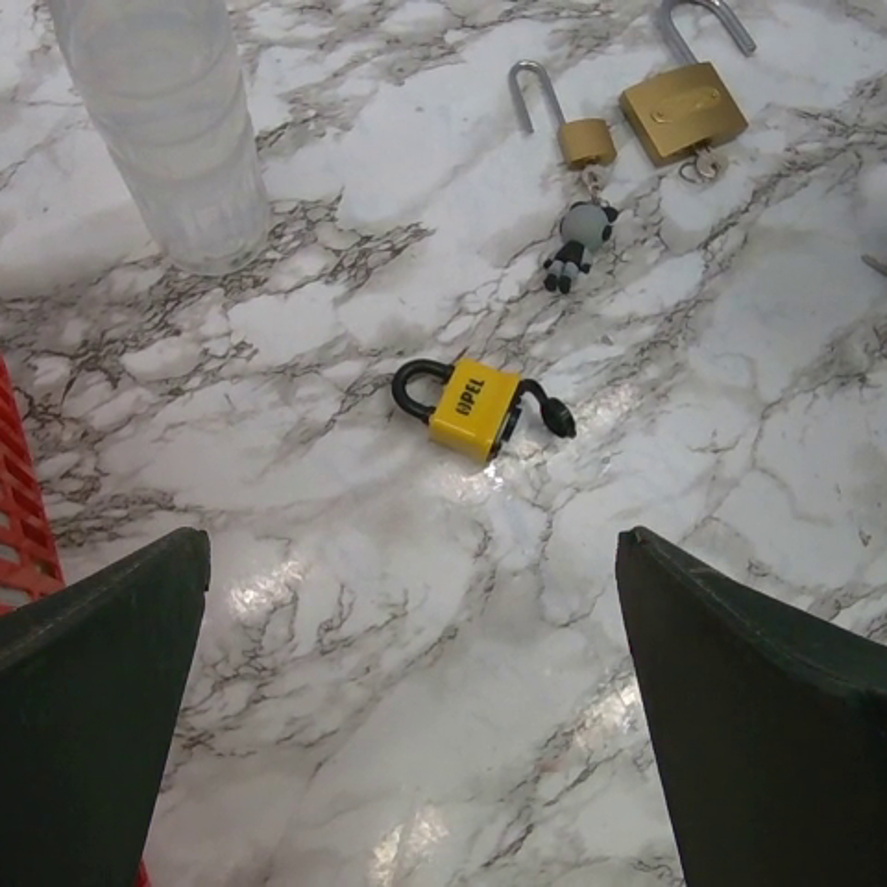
If this photo were rotated 90 degrees clockwise, would the bottle seen at 154,63 be above or below the brass padlock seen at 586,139?
above
When painting this scene from back to front, would the brass padlock be painted after the bottle seen at 154,63?
no
Does `assert z(the brass padlock) >= z(the bottle seen at 154,63)` pass, with z the distance along the camera's optical axis?
yes
Which side of the frame should the arm head for if it wants to avoid the brass padlock: right or left?
left
From the camera's view, if the gripper moved a little rightward, would the space between it and the bottle seen at 154,63 get larger or smaller?
larger
